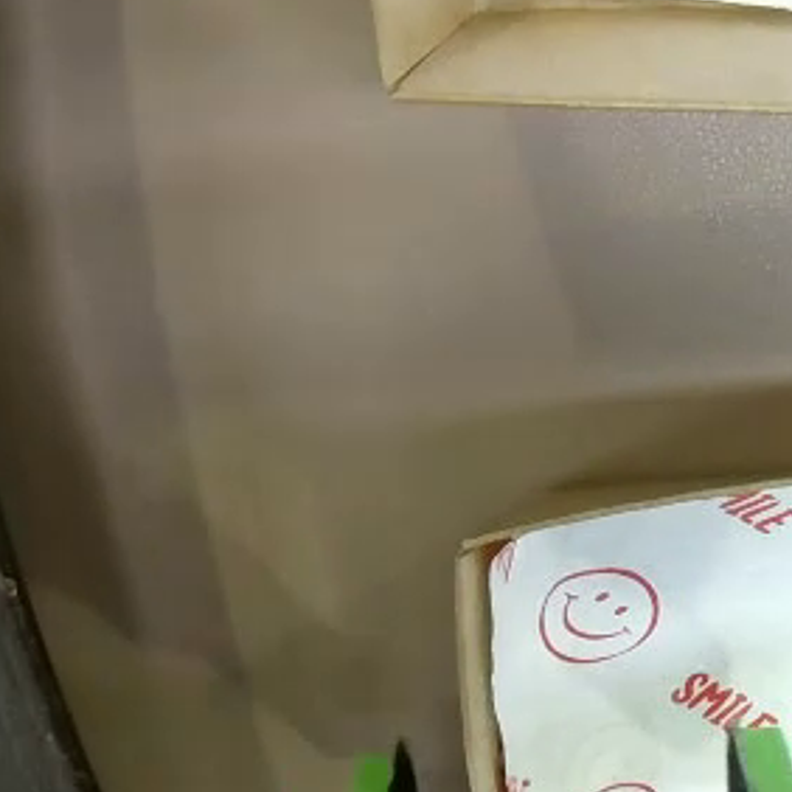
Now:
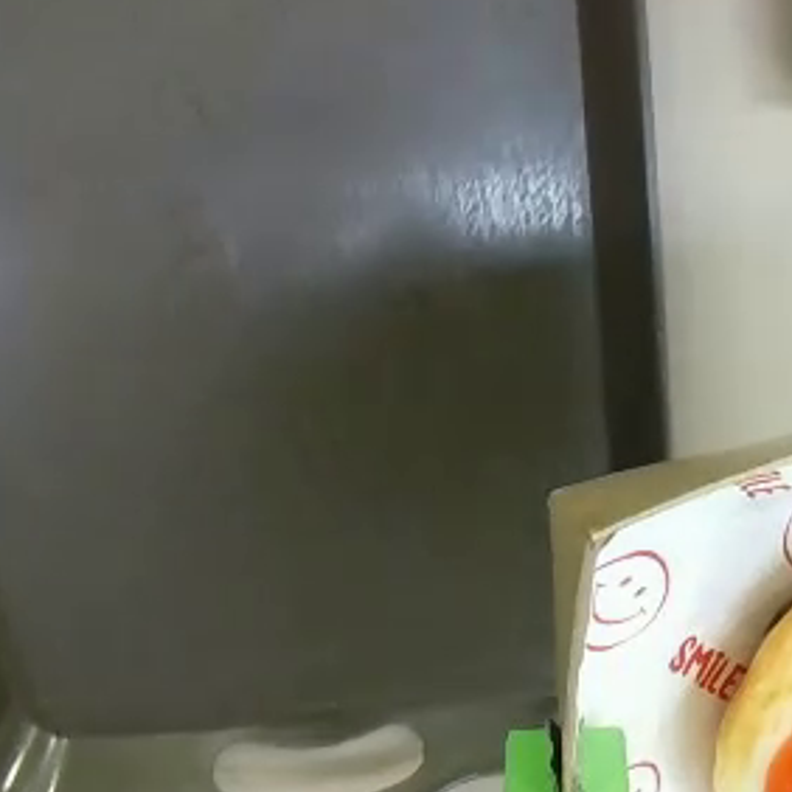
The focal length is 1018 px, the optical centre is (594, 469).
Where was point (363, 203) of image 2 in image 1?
out of view
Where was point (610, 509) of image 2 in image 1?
moved
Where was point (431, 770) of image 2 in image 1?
out of view
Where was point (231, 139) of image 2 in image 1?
out of view
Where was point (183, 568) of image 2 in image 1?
out of view
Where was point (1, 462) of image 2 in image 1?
out of view
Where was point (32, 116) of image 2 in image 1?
out of view
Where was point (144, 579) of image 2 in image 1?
out of view
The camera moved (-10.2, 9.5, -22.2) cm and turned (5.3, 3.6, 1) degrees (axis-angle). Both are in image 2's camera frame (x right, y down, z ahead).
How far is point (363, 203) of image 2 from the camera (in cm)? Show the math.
Same point in image 1: out of view, so can't triangulate
Depth ≈ 33.3 cm
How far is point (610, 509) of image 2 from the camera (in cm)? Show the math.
Same point in image 1: it moved, so can't triangulate
Depth ≈ 14.1 cm
